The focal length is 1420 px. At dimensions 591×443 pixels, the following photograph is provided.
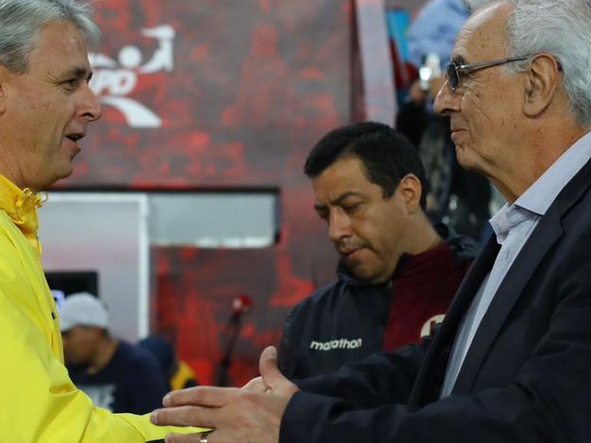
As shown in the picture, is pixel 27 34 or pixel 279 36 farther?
pixel 279 36

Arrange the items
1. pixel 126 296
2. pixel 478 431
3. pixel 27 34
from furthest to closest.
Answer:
pixel 126 296 > pixel 27 34 > pixel 478 431

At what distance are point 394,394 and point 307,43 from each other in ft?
25.0

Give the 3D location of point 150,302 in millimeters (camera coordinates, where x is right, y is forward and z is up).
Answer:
(-1036, 10139, -575)

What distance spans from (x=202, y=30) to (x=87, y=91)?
748cm

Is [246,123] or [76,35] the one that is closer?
[76,35]

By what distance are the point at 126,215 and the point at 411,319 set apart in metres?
6.30

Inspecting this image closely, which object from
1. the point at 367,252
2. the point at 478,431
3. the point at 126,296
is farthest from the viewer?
the point at 126,296

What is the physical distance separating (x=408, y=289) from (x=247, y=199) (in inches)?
249

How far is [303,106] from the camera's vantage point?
1049cm

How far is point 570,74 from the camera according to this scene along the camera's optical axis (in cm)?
285

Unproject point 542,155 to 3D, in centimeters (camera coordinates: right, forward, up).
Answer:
(50, 289, 14)

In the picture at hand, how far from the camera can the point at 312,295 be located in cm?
476

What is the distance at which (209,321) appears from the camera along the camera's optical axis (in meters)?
10.2

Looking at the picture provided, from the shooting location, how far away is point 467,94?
2.99m

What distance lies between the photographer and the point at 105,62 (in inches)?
407

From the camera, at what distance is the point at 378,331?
4390 millimetres

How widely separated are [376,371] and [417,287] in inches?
45.9

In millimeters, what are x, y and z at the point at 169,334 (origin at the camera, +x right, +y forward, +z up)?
(-908, 10212, -809)

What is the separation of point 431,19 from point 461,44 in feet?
17.8

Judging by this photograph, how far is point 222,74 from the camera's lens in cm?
1050

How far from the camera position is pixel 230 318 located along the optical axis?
10205 millimetres

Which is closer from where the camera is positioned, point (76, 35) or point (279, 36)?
point (76, 35)
